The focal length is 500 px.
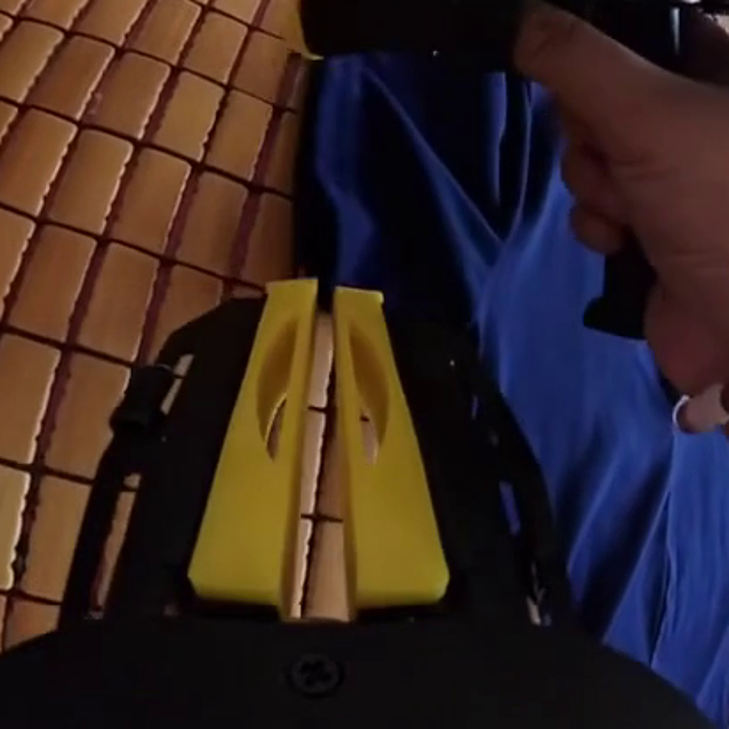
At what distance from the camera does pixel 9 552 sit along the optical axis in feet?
0.415

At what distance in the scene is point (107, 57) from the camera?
0.156 m

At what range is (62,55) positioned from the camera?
0.480 ft

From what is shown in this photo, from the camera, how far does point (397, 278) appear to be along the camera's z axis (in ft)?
0.681

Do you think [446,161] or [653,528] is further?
[653,528]

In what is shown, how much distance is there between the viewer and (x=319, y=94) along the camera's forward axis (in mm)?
192

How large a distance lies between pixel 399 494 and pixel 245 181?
0.149m

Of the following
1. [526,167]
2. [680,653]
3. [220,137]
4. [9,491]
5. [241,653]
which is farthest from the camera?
[680,653]

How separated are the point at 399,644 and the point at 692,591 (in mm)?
404

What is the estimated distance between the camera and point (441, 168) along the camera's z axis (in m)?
0.213

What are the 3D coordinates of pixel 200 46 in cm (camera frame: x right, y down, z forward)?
(-7.0, -13.4, 17.6)

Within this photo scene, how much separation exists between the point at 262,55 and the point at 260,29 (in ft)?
0.056

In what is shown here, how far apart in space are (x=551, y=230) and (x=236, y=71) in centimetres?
18.5

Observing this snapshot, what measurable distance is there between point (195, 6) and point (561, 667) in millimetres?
251

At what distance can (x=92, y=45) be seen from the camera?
152mm

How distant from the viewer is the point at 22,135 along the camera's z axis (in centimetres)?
13.9

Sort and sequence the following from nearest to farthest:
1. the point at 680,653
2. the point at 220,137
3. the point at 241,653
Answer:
the point at 241,653
the point at 220,137
the point at 680,653

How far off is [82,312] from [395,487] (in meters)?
0.125

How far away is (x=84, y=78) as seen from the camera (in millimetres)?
151

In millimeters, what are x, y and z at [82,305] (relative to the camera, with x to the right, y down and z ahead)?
(-94, -17, 148)

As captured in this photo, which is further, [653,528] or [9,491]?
[653,528]

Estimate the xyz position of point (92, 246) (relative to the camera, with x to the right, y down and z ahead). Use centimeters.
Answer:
(-9.3, -3.8, 15.1)

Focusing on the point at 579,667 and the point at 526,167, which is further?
the point at 526,167
